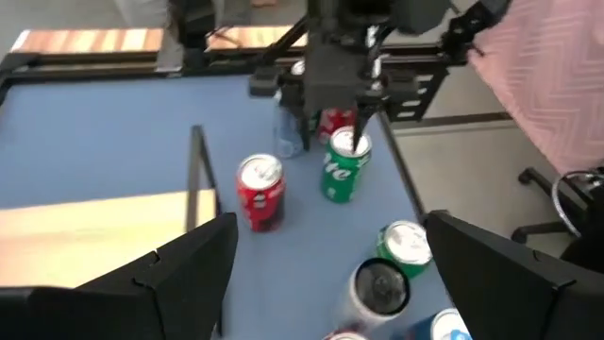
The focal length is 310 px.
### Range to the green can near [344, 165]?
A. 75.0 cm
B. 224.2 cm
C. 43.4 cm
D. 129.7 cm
C.

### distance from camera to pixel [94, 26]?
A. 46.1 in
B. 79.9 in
B.

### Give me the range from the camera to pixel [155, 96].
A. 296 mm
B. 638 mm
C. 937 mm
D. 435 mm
B.

